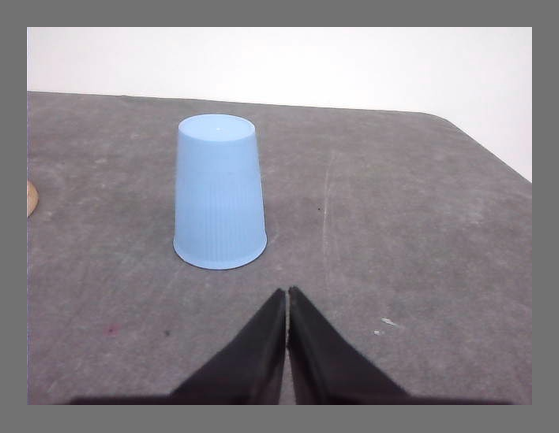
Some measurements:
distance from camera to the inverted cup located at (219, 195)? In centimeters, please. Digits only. 26.7
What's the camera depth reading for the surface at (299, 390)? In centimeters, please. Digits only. 9.3
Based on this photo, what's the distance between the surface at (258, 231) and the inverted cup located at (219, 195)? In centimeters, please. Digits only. 5.6
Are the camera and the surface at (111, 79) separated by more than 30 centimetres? Yep.
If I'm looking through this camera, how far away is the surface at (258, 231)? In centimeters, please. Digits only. 30.7
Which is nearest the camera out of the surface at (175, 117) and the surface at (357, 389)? surface at (357, 389)
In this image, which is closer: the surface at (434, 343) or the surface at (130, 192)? surface at (434, 343)
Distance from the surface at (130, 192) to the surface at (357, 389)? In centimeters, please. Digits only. 37.0
